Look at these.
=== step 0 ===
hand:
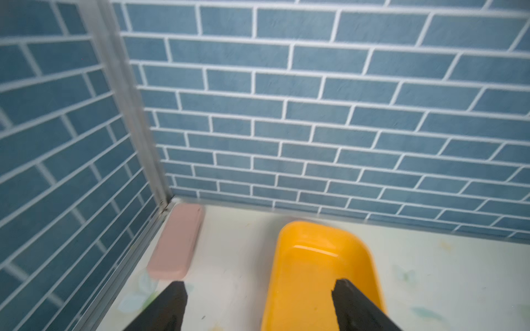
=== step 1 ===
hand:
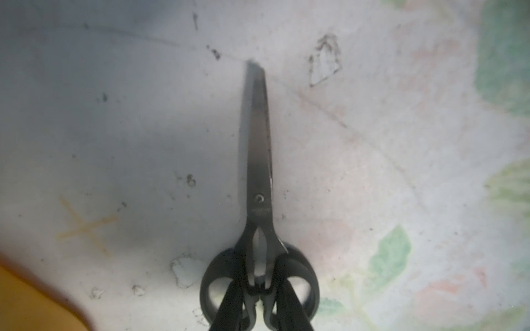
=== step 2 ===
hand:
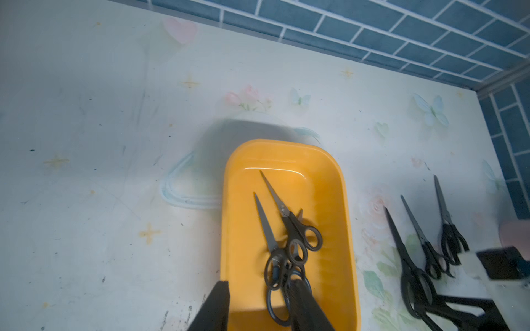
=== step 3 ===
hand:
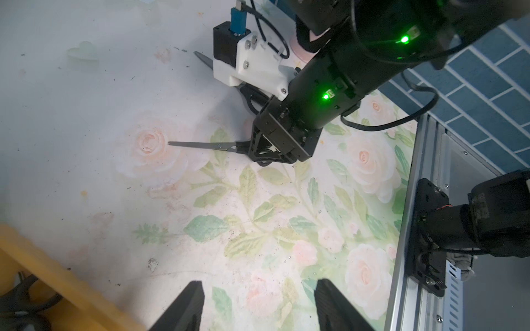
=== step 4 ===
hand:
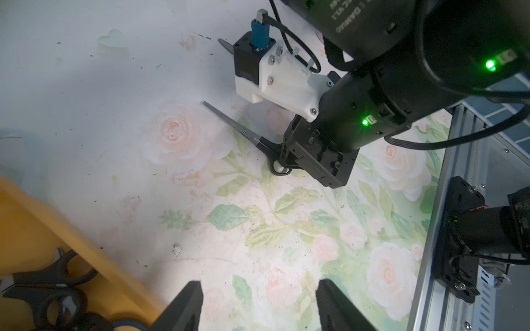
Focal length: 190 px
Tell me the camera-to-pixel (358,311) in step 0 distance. Approx. 2.7 in.
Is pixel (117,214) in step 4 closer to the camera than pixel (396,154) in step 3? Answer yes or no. Yes.
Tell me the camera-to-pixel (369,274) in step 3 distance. Approx. 11.0 in.
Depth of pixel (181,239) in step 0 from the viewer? Approx. 14.8 in.
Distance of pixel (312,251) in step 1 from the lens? Approx. 3.4 in.
